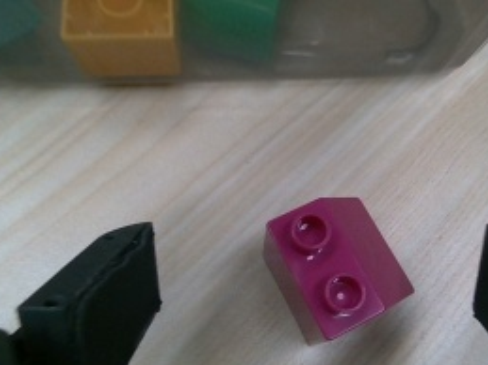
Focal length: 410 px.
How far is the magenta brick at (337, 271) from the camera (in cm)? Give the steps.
Physical size ≈ 3.1 cm
Endpoints: (303, 206), (364, 323)
Apparent size = √((364 - 303)² + (323 - 206)²) = 132 px
Depth = focal length × physical size / apparent size = 410 × 3.1 / 132 = 9.6 cm
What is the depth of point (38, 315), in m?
0.062
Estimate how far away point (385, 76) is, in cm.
14.7
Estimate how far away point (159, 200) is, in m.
0.131
